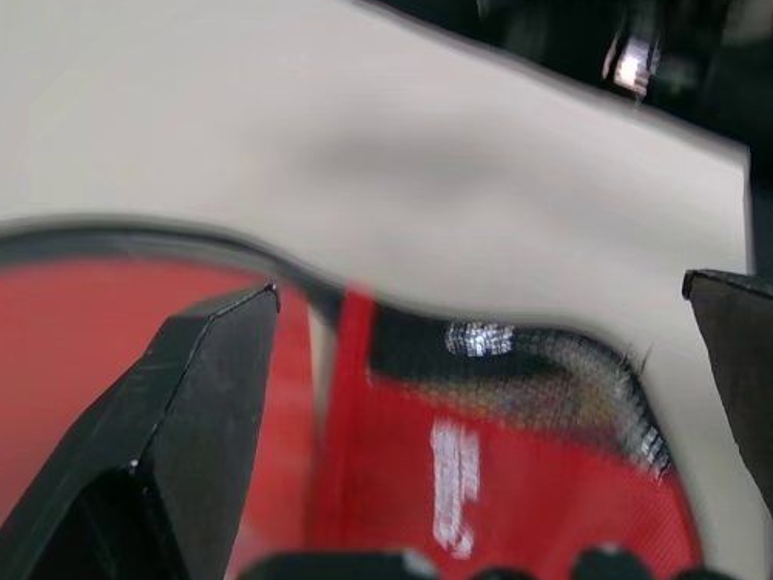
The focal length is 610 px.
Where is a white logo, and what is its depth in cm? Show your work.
Position in the image: (452, 446)
Endpoints: (435, 490), (479, 490)
Size in pixels = 479 - 435 = 44 px
Physical size ≈ 1.4 cm
Depth = focal length * physical size / size in pixels = 610 * 1.4 / 44 = 19.4 cm
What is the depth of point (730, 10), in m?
0.21
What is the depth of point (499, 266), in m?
0.31
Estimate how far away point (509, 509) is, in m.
0.18
